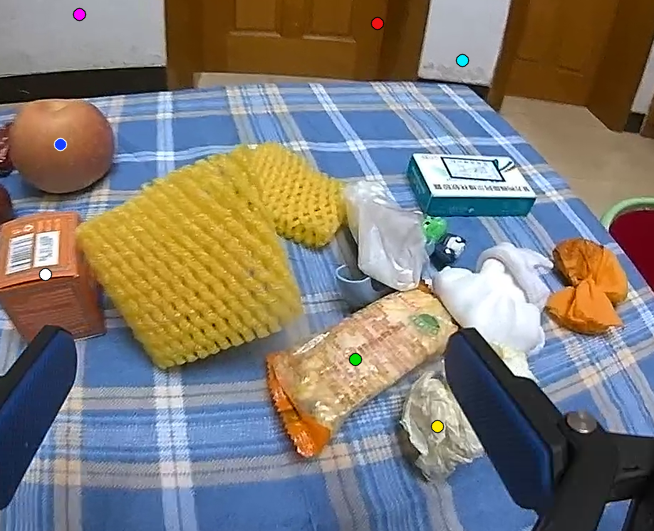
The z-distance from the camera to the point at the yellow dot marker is 0.16 m.
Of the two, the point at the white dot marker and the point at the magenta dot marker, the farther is the point at the magenta dot marker.
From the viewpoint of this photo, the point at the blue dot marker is 0.23 m away.
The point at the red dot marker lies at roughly 1.59 m from the camera.
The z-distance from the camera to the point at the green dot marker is 0.18 m.
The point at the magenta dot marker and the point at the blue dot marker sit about 1.35 m from each other.
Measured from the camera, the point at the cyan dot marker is 1.55 m away.
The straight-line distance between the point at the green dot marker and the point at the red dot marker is 1.75 m.
